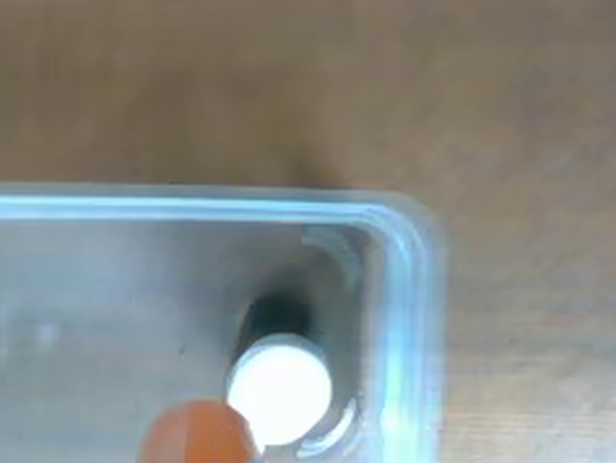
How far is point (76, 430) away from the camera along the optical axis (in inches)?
15.22

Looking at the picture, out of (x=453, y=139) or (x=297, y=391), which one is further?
(x=453, y=139)

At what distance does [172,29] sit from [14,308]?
0.487 ft

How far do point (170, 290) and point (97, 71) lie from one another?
4.14 inches

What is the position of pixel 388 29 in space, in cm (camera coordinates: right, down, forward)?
(3.3, -8.7, 38.0)

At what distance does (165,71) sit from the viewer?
379 millimetres

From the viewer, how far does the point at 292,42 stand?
380mm

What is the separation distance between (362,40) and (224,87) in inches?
2.48

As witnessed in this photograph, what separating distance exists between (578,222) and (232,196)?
0.499ft

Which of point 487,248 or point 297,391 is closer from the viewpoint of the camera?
point 297,391

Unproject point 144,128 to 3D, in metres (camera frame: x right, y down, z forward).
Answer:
(-0.075, -0.047, 0.380)

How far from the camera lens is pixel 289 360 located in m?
0.270

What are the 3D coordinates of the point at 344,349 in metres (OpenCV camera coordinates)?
(0.015, 0.054, 0.387)

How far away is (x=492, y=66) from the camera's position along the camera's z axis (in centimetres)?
38.2

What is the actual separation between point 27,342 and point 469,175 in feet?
0.705

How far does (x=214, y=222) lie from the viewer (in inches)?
15.06

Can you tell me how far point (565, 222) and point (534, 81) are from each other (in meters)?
0.062

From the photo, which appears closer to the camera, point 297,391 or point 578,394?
point 297,391

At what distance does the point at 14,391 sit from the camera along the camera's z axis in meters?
0.385

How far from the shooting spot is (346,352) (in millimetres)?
387

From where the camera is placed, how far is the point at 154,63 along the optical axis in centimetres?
37.9
